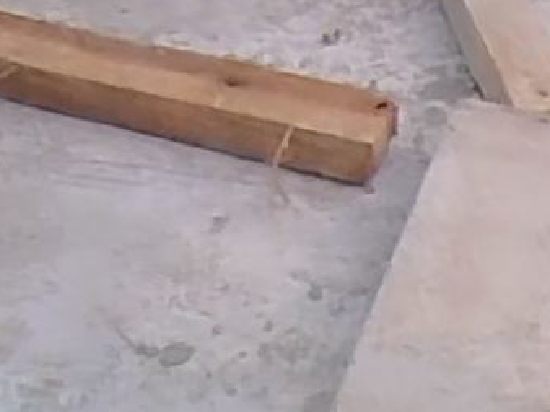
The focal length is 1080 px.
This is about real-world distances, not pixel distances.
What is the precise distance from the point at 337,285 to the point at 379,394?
0.133m

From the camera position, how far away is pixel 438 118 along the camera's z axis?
2.656ft

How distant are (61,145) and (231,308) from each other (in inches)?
8.73

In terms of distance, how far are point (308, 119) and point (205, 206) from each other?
0.091 metres

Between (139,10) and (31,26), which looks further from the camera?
(139,10)

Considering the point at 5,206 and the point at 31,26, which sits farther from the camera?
the point at 31,26

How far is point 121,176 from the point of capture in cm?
75.2

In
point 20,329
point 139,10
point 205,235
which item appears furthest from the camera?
point 139,10

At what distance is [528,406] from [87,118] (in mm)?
417

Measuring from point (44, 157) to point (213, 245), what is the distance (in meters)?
0.165

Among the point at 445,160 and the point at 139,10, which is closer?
the point at 445,160

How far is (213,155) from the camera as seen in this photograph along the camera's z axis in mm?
768

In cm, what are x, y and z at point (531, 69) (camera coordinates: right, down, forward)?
(18.5, -9.9, 77.4)

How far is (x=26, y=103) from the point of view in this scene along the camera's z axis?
0.814m

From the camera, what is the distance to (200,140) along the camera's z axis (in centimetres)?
77.2

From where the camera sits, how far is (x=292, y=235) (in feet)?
2.304

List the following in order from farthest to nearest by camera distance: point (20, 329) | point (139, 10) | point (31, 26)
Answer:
point (139, 10), point (31, 26), point (20, 329)

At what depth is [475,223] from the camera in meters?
0.637

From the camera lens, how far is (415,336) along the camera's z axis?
0.569 meters

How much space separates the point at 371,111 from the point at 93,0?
34.4cm

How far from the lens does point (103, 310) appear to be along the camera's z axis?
64.5 centimetres

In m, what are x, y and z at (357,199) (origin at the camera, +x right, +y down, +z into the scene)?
(0.056, -0.004, 0.730)

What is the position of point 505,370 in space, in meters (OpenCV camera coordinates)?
(0.117, 0.083, 0.549)
